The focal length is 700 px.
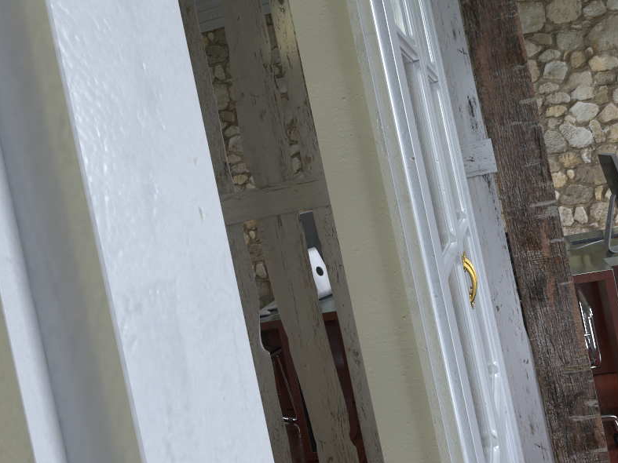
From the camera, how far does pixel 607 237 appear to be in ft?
11.5

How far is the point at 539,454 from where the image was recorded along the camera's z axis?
2495mm

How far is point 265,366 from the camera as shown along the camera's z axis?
108 inches

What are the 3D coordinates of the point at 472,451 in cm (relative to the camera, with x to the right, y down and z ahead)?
(23, 31, 101)

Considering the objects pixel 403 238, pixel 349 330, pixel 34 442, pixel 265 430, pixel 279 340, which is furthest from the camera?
pixel 279 340

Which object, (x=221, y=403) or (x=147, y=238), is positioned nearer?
(x=147, y=238)

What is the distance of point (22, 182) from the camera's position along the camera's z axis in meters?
0.20

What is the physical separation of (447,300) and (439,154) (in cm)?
57

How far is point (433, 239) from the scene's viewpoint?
1.00 metres

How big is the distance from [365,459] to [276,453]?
33.0 inches

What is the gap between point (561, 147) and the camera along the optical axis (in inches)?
199

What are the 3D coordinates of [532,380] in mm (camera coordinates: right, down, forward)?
(781, 518, 2471)

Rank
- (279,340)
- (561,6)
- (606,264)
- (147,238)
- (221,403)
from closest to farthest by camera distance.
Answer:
(147,238)
(221,403)
(606,264)
(279,340)
(561,6)

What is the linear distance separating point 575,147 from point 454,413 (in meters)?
4.47

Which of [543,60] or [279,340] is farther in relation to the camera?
[543,60]

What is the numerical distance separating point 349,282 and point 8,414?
826 mm

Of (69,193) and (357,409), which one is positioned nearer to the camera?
(69,193)

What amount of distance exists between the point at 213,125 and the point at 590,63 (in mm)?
3355

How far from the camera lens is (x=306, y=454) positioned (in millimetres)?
3564

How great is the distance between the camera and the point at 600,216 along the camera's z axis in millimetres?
5029

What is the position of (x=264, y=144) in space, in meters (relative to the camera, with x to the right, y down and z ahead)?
(-0.17, -0.33, 2.63)

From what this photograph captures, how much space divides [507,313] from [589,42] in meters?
3.21

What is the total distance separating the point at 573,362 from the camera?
2421 mm
